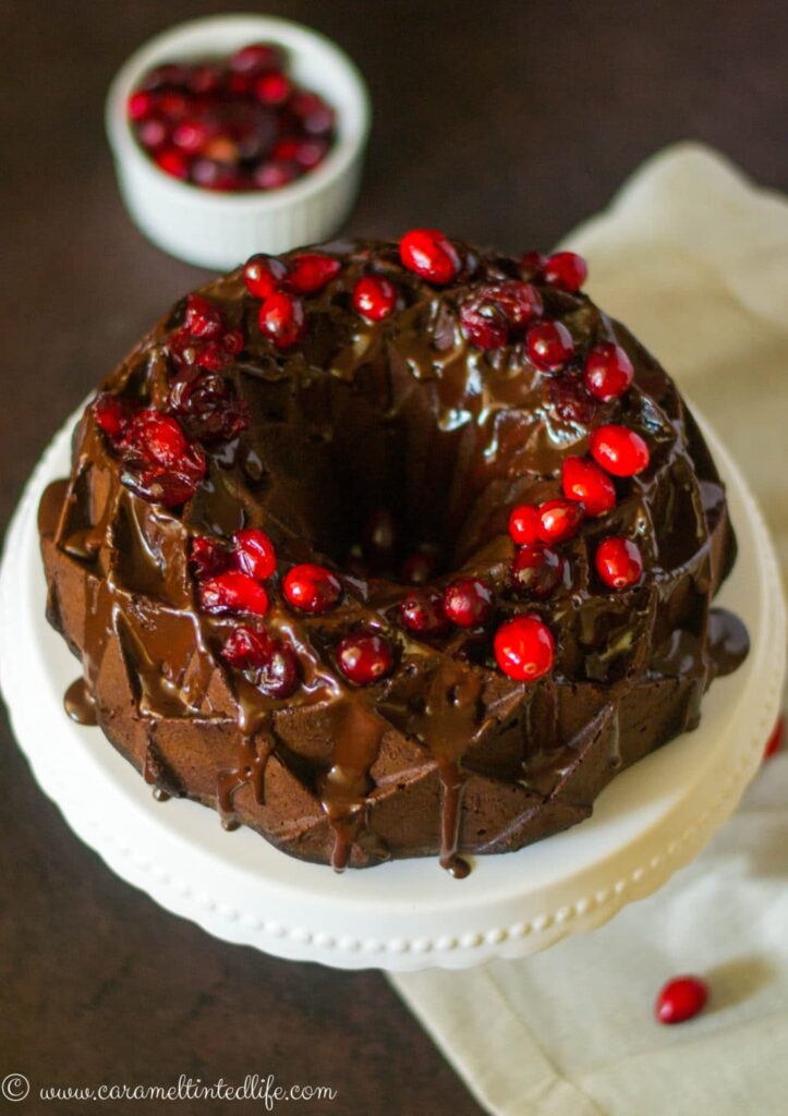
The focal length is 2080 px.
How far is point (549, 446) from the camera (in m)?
0.616
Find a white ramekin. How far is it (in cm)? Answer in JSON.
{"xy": [244, 213], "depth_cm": 79.5}
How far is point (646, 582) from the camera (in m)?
0.596
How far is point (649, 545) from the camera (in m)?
0.599
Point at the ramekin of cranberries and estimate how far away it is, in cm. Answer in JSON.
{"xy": [238, 136], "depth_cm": 81.5}
